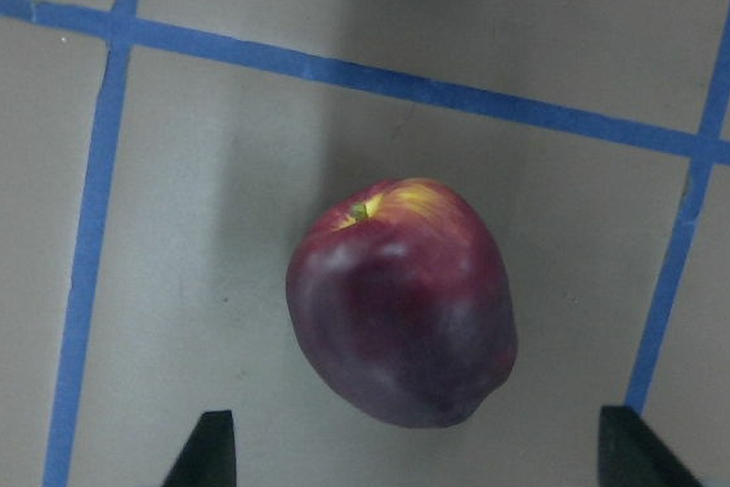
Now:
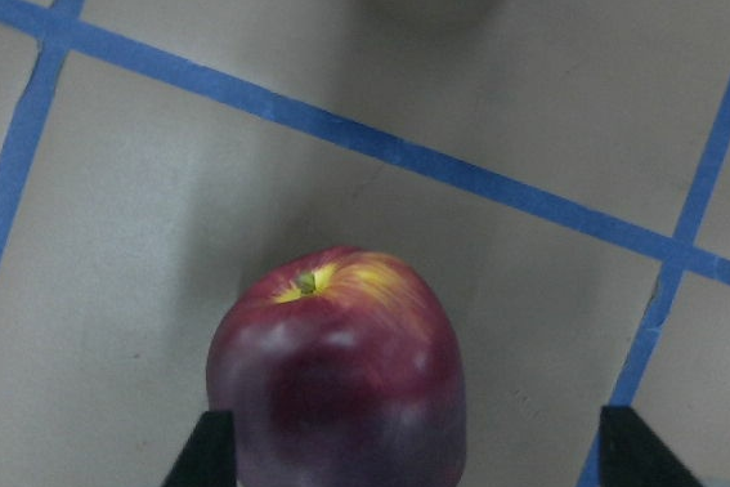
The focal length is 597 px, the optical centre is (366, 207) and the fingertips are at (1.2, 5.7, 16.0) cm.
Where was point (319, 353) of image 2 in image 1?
[376, 264]
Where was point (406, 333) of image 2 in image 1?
[448, 239]
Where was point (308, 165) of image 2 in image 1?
[348, 114]
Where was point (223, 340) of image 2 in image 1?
[296, 266]
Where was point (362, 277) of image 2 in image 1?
[405, 198]
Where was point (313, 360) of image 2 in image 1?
[372, 270]
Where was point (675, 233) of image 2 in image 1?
[700, 130]
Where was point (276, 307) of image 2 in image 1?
[336, 233]
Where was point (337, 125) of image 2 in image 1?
[369, 75]
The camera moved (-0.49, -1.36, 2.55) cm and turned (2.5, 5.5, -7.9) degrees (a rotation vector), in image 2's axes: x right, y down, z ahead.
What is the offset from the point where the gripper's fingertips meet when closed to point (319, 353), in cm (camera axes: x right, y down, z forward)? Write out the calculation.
In image 1: (376, 264)
Lens distortion: small
With the camera's turn undone = (376, 264) rotated by (-2.5, -5.5, 7.9) degrees = (309, 287)
Parallax in y = 287 − 353 = -66 px
Pixels from centre = 287 − 207 = 80 px
Depth = (focal length × move down − pixels from centre × move ahead) ÷ parallax = (597 × (-1.36) − 80 × 2.55) ÷ (-66) = (-811.92 − 204) ÷ (-66) = -1015.92 ÷ (-66) = 15.4 cm
Right of the camera = (x − centre x) × depth ÷ focal length = (319 − 366) × 15.4 ÷ 597 = -1.2 cm
Down from the camera = (y − centre y) × depth ÷ focal length = (353 − 207) × 15.4 ÷ 597 = 3.8 cm
From the fingertips = (right, down, depth) − fingertips = (-1.2, 3.8, 15.4) − (1.2, 5.7, 16.0) = (-2.4, -1.9, -0.6) cm
Between the fingers? no
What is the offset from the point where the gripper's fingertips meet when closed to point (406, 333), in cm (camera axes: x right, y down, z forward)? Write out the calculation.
In image 1: (448, 239)
Lens distortion: small
With the camera's turn undone = (448, 239) rotated by (-2.5, -5.5, 7.9) degrees = (384, 272)
Parallax in y = 272 − 333 = -61 px
Pixels from centre = 272 − 207 = 65 px
Depth = (focal length × move down − pixels from centre × move ahead) ÷ parallax = (597 × (-1.36) − 65 × 2.55) ÷ (-61) = (-811.92 − 165.75) ÷ (-61) = -977.67 ÷ (-61) = 16.0 cm
Right of the camera = (x − centre x) × depth ÷ focal length = (406 − 366) × 16.0 ÷ 597 = 1.1 cm
Down from the camera = (y − centre y) × depth ÷ focal length = (333 − 207) × 16.0 ÷ 597 = 3.4 cm
From the fingertips = (right, down, depth) − fingertips = (1.1, 3.4, 16.0) − (1.2, 5.7, 16.0) = (-0.1, -2.3, 0.0) cm
Between the fingers? no
